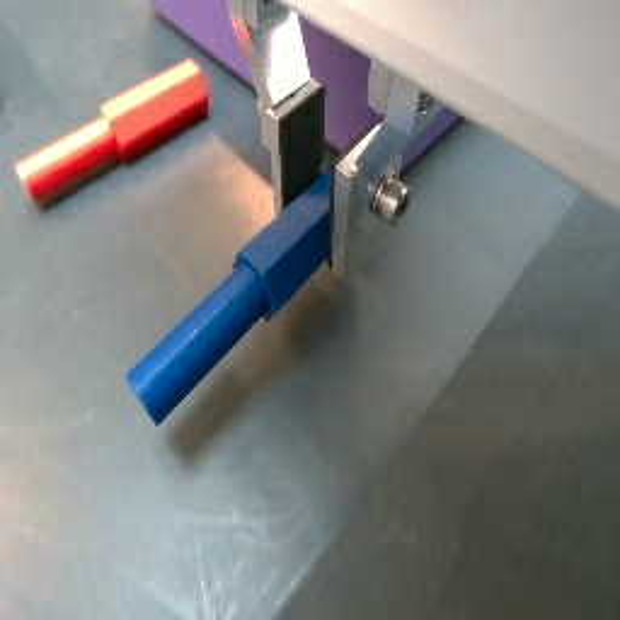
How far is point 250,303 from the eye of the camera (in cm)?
13.5

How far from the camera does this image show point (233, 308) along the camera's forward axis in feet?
0.434

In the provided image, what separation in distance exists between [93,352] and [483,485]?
0.462 feet

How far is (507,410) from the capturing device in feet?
0.344

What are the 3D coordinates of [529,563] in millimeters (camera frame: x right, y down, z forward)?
(43, 37, 72)

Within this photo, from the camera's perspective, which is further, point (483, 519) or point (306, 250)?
point (306, 250)

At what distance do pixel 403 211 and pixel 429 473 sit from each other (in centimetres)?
6.3

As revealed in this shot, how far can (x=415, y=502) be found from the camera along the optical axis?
0.101 metres

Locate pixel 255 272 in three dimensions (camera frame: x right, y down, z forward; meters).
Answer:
(-0.017, -0.010, 0.137)

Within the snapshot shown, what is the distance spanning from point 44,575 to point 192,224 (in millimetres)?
117

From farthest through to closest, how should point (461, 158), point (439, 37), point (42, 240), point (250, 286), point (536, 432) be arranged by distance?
point (461, 158)
point (42, 240)
point (250, 286)
point (536, 432)
point (439, 37)

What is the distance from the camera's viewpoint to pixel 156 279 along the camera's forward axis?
166mm

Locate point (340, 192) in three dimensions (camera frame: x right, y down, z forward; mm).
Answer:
(12, -28, 122)

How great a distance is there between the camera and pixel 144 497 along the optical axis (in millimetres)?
123

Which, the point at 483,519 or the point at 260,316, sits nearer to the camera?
the point at 483,519

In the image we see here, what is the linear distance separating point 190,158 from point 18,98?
127 millimetres

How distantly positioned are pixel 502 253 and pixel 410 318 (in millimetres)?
55

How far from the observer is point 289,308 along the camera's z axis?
0.158 m

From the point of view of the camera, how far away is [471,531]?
3.32 inches

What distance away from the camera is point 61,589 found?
0.111 m

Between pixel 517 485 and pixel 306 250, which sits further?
pixel 306 250

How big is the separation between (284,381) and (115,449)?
6.2 centimetres

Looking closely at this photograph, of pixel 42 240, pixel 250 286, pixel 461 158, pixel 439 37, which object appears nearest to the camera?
pixel 439 37
